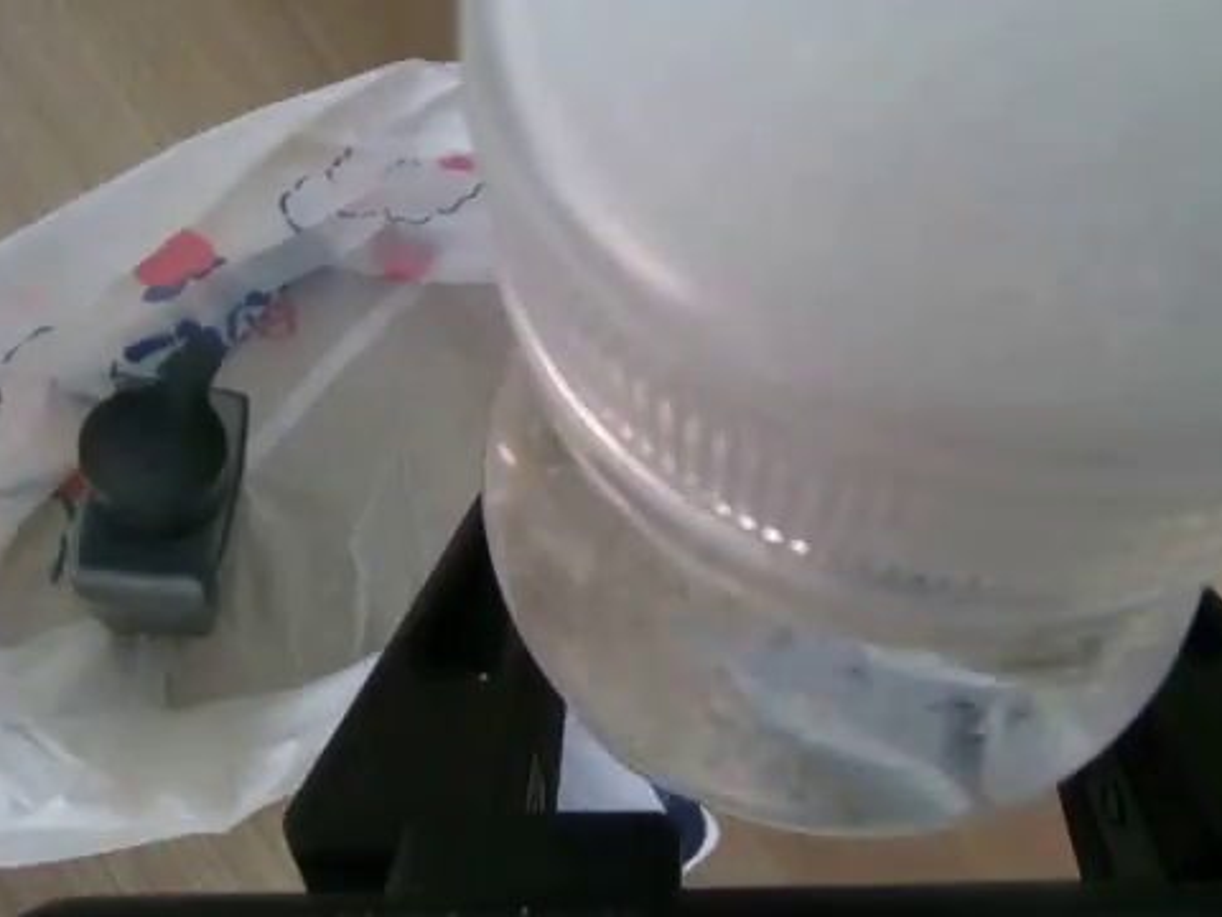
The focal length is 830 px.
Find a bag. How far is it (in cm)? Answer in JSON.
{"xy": [288, 238], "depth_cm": 32.7}
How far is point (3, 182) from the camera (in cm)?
31.5
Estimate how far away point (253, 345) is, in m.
0.34
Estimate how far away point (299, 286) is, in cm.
35.7
